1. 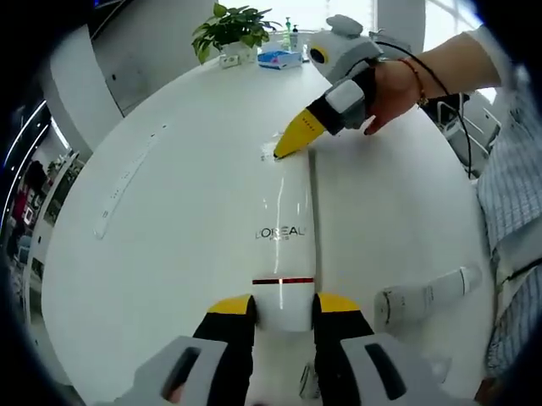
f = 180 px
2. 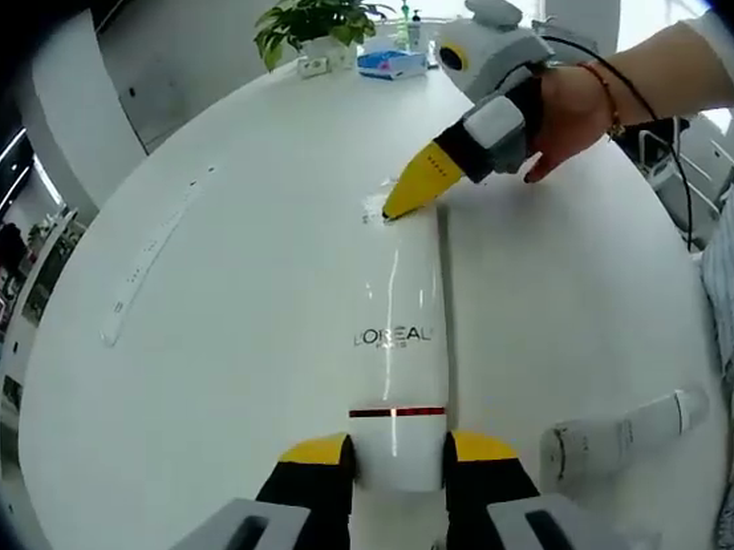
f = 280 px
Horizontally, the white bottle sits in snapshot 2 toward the right.
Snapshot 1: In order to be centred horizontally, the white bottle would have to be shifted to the left.
